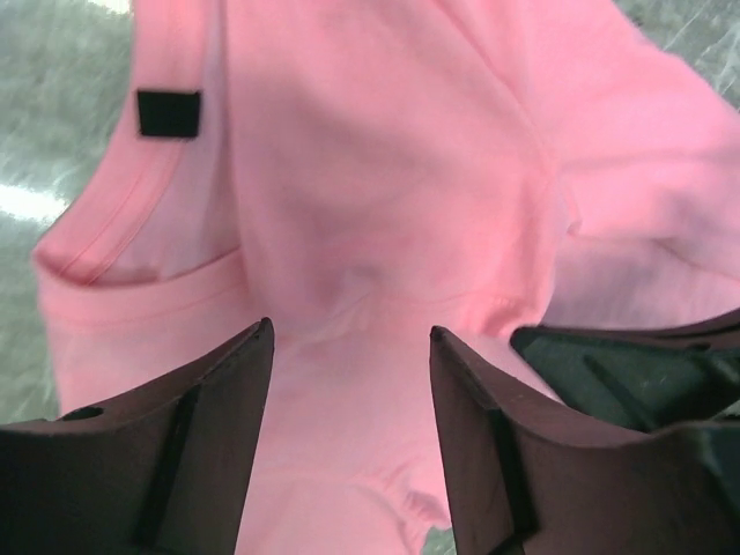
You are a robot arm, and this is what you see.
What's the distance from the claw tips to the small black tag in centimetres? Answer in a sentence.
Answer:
The gap from the gripper tips to the small black tag is around 9.7 centimeters.
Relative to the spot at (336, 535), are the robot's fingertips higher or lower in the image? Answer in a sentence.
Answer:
In the image, the robot's fingertips appear higher than the spot at (336, 535).
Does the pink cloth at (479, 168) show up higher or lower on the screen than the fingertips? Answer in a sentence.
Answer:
In the 2D image, the pink cloth at (479, 168) appears higher than the fingertips.
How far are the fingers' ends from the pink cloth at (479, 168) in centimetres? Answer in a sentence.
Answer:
Measured from the fingertips, the pink cloth is 11.5 centimeters away.
